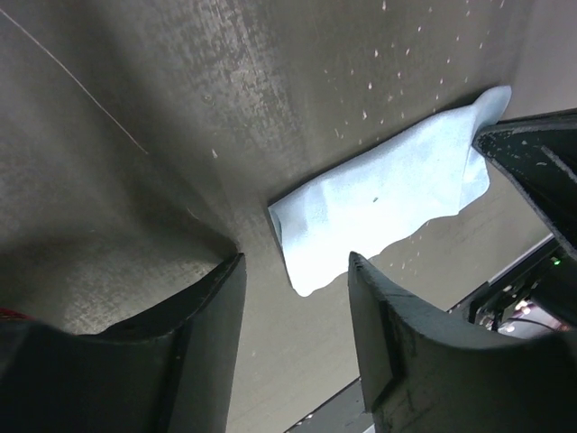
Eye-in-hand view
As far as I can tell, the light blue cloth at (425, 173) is one hundred eighty-six millimetres from the camera.
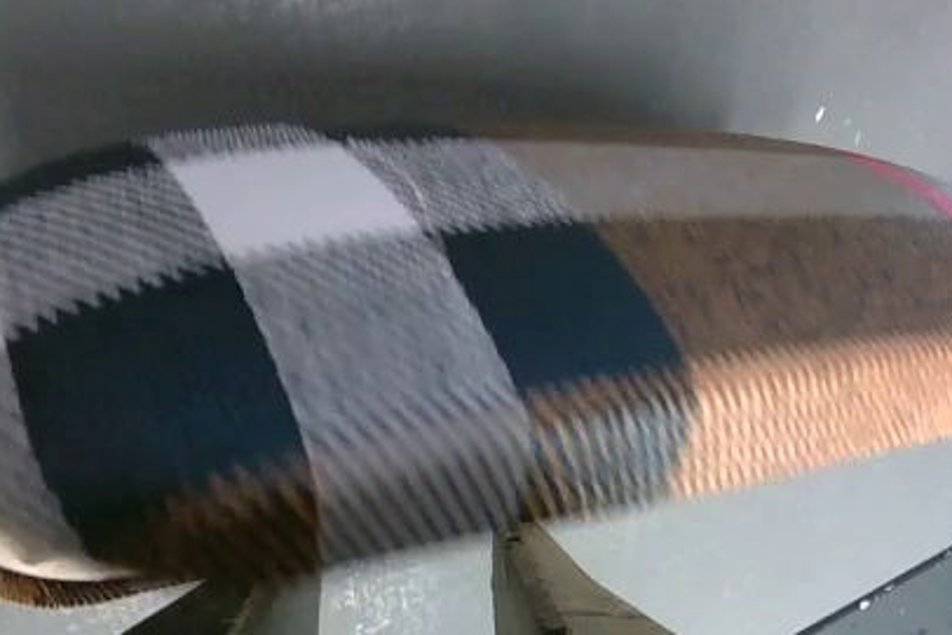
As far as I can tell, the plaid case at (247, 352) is ninety-four millimetres from the camera.
